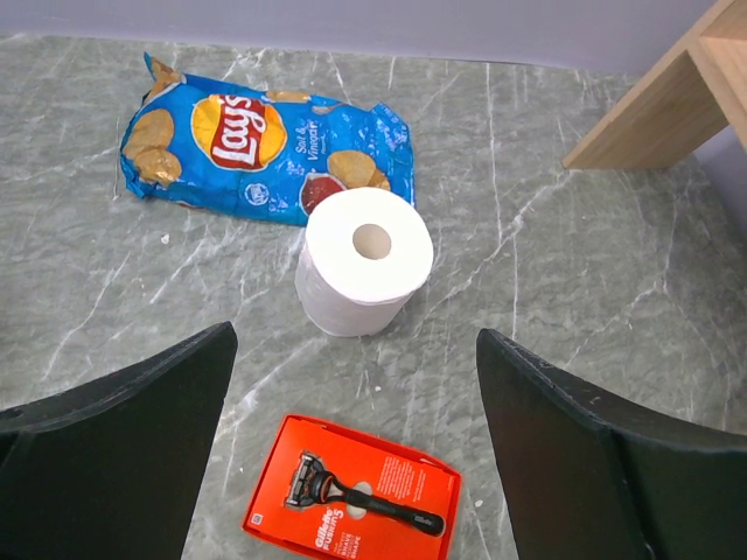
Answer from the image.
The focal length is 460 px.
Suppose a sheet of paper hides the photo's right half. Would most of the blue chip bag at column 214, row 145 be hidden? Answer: No.
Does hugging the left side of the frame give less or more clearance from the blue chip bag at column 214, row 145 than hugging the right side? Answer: Less.
